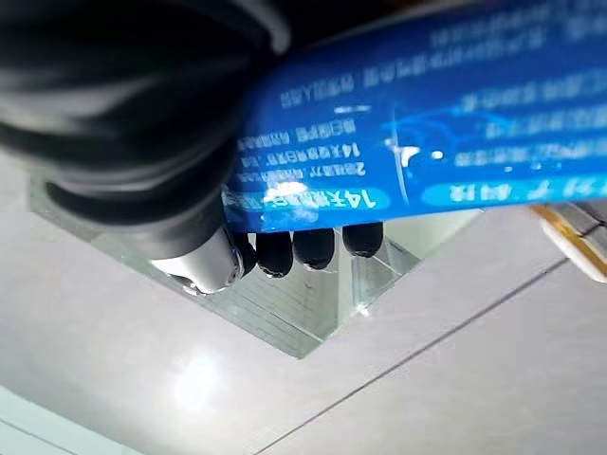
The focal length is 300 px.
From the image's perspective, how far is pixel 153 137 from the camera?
58mm

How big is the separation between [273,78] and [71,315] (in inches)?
34.98

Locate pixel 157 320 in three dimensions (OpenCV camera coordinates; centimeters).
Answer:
(-32.0, 19.4, 73.2)

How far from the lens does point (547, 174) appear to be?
0.09m

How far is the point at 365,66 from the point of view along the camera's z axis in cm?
6.6

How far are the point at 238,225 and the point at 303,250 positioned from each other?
0.133ft

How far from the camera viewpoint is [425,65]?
0.06 metres

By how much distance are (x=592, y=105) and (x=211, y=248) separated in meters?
0.11

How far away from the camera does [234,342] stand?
2.471 feet

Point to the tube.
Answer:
(426, 113)

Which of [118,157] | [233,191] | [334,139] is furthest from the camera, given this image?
[233,191]

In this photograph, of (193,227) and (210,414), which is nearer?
(193,227)

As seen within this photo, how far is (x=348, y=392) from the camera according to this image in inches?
32.10

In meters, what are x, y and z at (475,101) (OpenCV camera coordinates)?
(0.042, -0.031, 0.067)

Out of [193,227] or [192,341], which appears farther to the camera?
[192,341]

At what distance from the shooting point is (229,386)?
2.786 ft

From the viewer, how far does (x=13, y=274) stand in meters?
0.69

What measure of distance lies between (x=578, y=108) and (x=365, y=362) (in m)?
0.77
